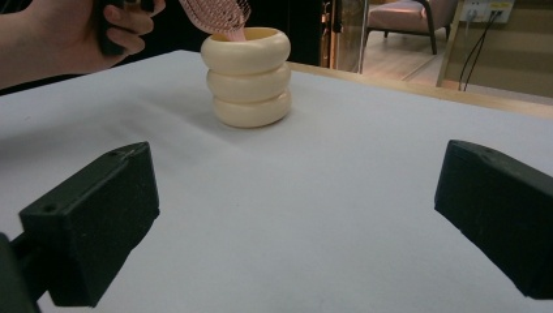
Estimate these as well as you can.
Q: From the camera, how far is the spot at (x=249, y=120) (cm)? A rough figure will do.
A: Close to 33 centimetres.
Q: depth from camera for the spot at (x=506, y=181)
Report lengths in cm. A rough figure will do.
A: Looks like 7 centimetres.
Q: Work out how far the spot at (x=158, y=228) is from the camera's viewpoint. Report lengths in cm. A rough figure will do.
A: About 22 centimetres from the camera.
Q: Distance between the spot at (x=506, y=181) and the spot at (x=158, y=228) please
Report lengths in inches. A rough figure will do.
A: ~8 inches
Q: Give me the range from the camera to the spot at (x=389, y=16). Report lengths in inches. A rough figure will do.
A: I'd estimate 115 inches.
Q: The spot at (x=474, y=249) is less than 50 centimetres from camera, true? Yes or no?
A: yes
